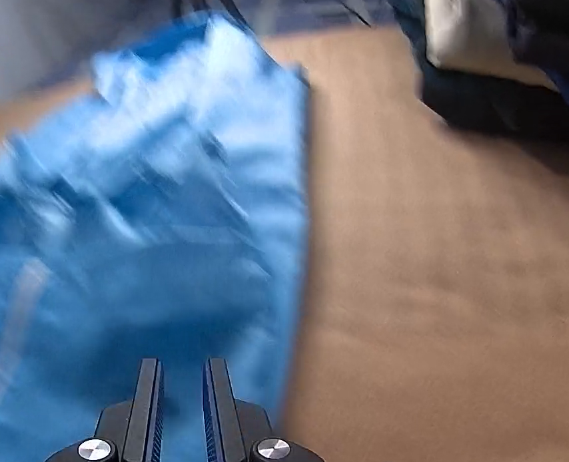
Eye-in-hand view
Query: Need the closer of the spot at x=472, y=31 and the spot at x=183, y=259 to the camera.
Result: spot at x=183, y=259
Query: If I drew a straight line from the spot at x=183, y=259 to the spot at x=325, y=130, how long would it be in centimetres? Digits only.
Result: 15.7
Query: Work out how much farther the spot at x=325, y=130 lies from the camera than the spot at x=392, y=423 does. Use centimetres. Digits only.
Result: 14.6
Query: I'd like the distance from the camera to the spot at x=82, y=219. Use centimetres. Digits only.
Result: 21.8
